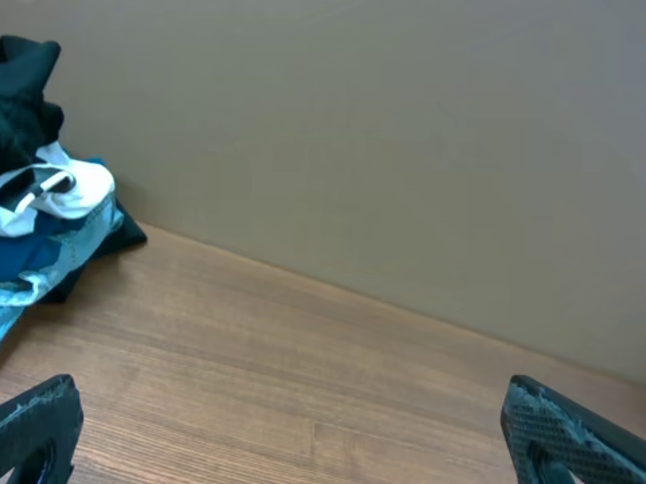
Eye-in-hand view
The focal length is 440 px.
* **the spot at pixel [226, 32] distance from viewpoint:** 51.8 cm
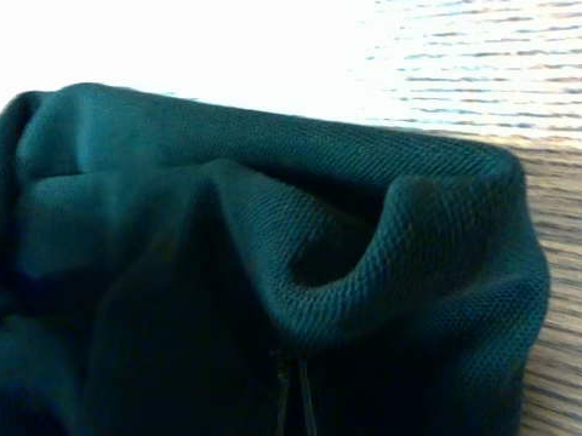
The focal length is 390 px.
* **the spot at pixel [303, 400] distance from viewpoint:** 8.0 cm
